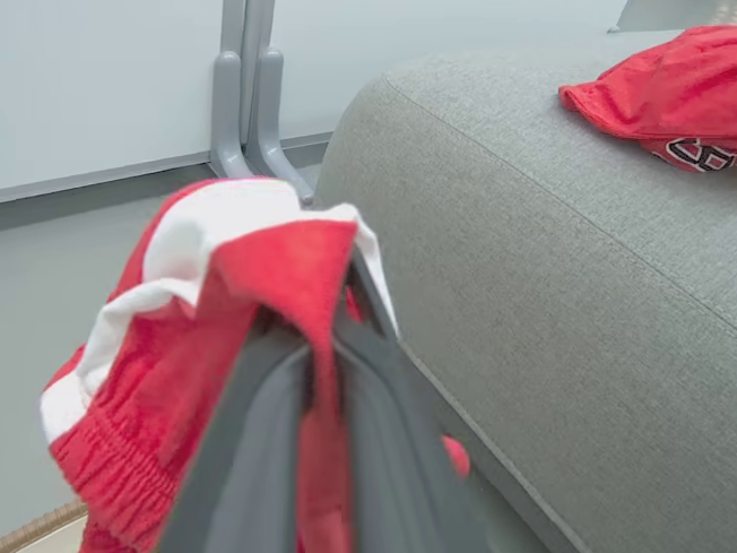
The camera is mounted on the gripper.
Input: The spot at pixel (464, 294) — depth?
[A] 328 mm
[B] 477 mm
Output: [B]
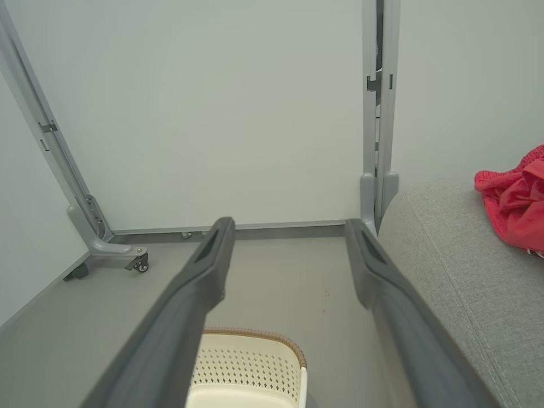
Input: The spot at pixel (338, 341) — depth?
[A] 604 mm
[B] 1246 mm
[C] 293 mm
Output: [A]
